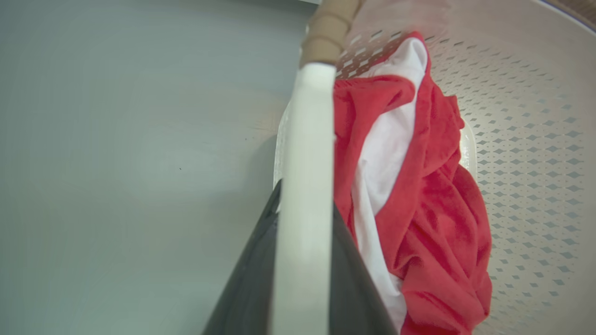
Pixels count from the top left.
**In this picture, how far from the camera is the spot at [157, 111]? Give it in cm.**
Roughly 24.2cm

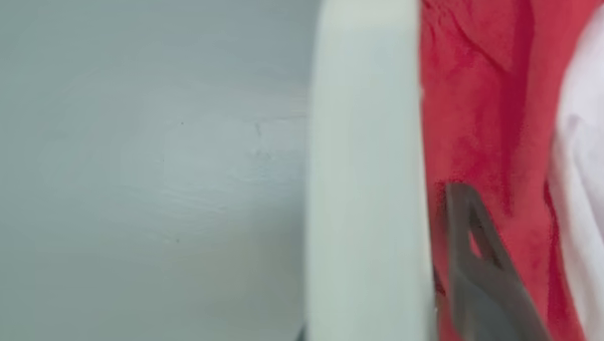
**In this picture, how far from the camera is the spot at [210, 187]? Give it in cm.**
Roughly 20.0cm

